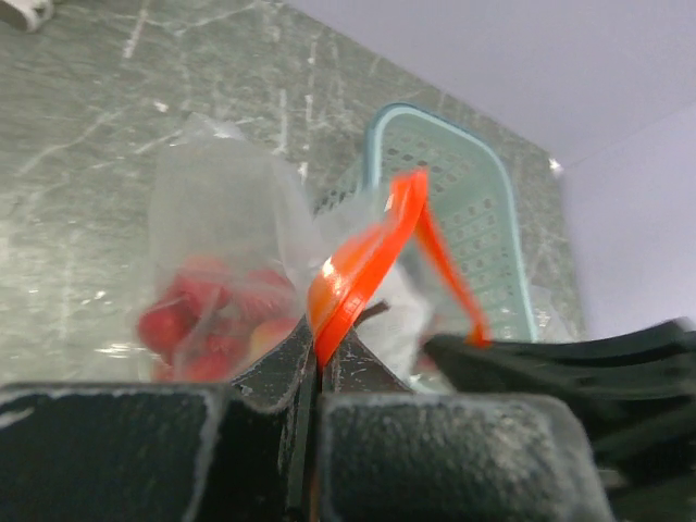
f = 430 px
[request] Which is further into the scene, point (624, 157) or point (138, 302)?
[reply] Point (624, 157).
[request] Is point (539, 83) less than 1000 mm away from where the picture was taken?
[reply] Yes.
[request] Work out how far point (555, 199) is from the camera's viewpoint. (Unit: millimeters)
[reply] 897 mm.
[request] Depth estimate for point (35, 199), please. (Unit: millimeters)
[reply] 371 mm.
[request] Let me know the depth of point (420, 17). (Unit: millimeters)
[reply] 661 mm.
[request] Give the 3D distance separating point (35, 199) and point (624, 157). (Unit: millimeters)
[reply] 986 mm.
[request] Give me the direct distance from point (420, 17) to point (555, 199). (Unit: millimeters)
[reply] 474 mm.
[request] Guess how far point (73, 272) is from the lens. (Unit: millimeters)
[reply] 369 mm.
